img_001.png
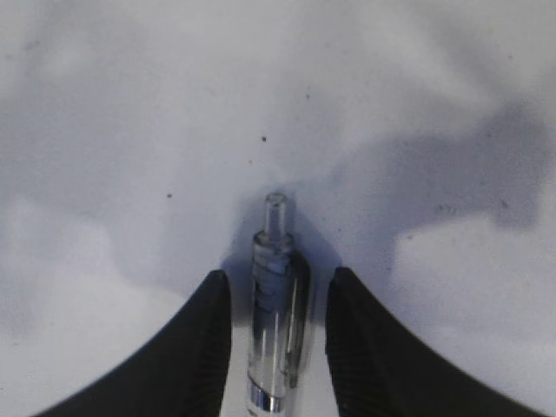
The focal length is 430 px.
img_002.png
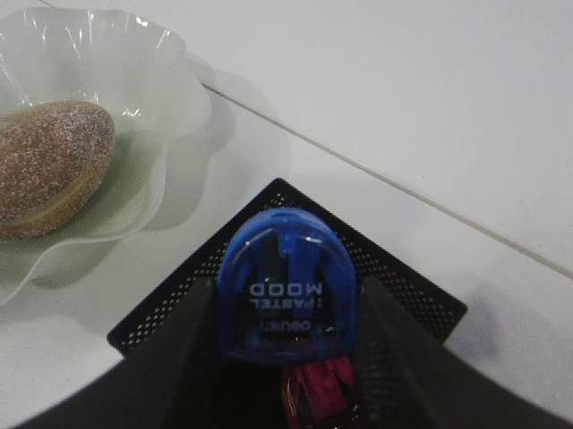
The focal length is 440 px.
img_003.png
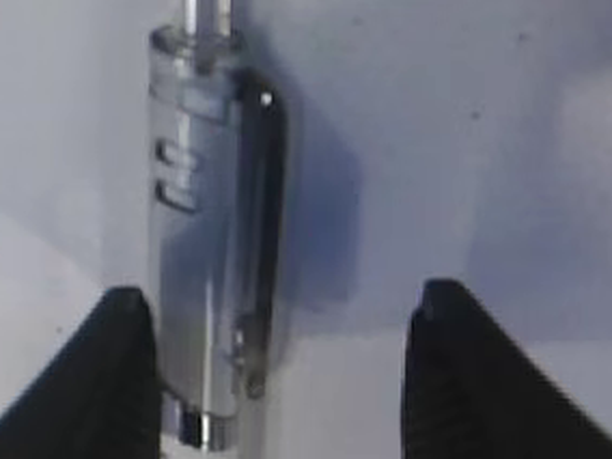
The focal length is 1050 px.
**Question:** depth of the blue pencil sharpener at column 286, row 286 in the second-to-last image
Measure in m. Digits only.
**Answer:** 0.109

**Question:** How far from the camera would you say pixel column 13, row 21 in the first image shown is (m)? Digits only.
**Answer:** 0.105

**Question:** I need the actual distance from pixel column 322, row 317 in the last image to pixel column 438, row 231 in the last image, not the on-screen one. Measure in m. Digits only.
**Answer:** 0.019

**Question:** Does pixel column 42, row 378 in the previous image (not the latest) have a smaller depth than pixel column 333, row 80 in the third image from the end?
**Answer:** No

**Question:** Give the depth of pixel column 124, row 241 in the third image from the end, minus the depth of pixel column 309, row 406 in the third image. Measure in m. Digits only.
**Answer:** -0.023

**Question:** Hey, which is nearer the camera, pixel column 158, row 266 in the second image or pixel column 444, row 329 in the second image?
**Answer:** pixel column 444, row 329 in the second image

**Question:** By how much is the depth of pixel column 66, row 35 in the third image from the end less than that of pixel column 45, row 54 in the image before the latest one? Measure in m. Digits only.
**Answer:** 0.205

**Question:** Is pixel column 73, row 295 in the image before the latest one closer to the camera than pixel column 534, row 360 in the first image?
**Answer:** No

